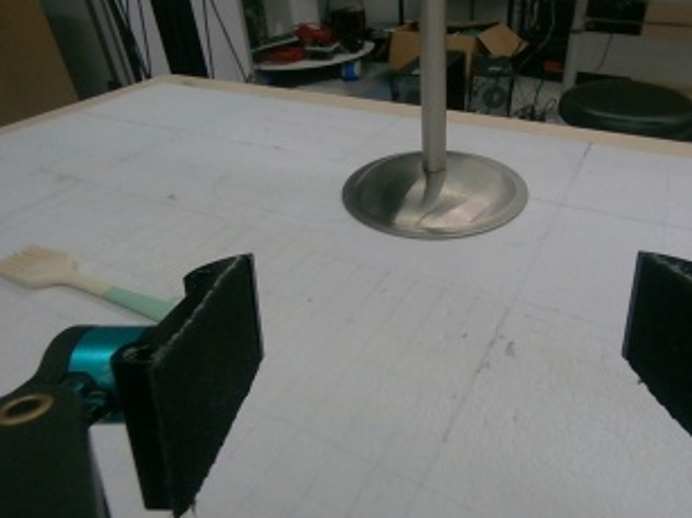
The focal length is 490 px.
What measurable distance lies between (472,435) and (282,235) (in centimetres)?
20.4

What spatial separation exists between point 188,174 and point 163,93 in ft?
0.951

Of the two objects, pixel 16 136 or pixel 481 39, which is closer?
pixel 16 136

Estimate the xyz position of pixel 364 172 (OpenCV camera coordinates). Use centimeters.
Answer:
(1.6, -7.5, 42.3)

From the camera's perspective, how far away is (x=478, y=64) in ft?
6.053

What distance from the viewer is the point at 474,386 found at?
23.0cm

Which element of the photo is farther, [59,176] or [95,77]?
[95,77]

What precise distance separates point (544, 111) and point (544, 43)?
0.713 metres

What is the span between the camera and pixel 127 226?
1.283ft

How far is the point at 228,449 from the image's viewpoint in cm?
21.8

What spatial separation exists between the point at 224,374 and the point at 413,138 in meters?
0.437

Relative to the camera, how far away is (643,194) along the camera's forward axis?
1.179 feet

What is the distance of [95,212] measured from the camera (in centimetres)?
41.4

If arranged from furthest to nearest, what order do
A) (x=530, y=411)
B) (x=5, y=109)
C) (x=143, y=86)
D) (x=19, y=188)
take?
(x=5, y=109)
(x=143, y=86)
(x=19, y=188)
(x=530, y=411)

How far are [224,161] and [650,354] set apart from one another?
0.442 meters

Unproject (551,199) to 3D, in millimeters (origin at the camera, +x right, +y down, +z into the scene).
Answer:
(160, -47, 368)

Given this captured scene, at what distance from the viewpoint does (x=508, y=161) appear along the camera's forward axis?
429mm

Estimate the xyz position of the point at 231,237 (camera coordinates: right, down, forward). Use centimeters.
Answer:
(-8.2, -1.5, 36.2)

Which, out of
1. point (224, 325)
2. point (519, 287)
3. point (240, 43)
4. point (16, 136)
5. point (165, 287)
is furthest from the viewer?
point (240, 43)

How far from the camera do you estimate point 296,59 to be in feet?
9.901

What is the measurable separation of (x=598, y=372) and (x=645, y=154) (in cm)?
28.2

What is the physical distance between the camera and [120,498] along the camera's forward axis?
8.08 inches
